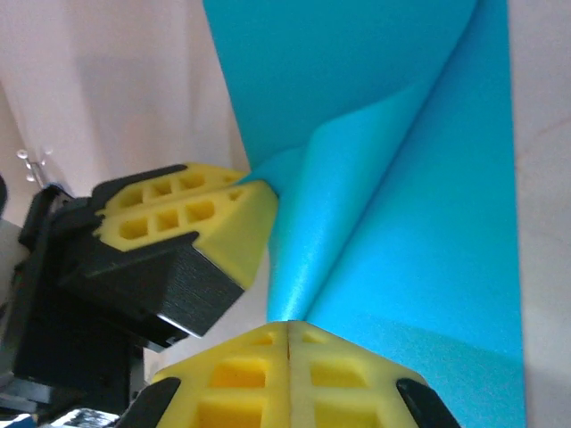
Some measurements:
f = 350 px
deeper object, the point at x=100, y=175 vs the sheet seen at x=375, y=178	The point at x=100, y=175.
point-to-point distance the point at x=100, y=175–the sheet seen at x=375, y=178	0.291 m.
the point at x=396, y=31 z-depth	0.091 m.
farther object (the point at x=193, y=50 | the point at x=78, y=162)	The point at x=78, y=162.
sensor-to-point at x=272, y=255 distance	0.148 m.
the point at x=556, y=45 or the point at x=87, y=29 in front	The point at x=556, y=45.
